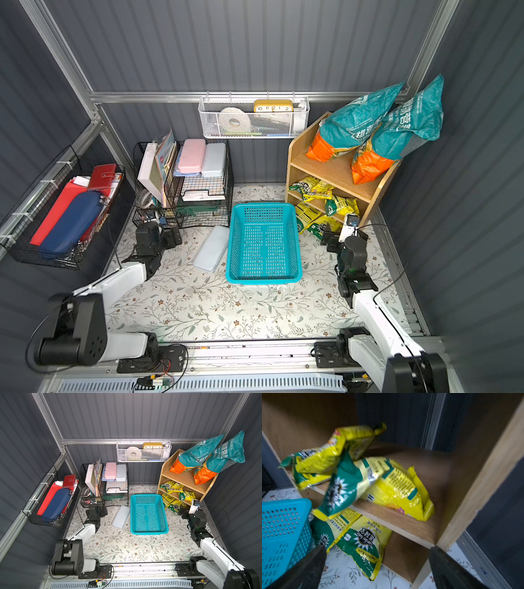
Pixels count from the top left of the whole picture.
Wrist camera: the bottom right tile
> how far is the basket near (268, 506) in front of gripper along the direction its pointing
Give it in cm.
roughly 15.7 cm
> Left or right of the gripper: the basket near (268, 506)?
left
